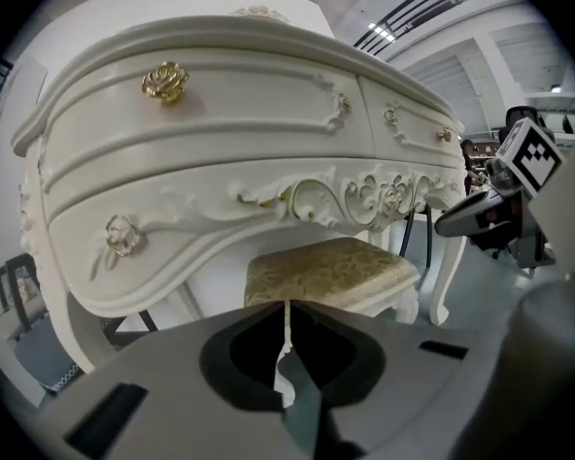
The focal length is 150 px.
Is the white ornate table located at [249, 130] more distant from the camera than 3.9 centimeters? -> Yes.
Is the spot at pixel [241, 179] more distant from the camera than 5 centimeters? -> Yes.
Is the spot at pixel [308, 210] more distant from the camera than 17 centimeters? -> No.
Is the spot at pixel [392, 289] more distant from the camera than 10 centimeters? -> Yes.
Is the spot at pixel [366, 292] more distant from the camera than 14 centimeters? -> Yes.
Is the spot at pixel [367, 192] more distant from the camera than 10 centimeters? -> Yes.
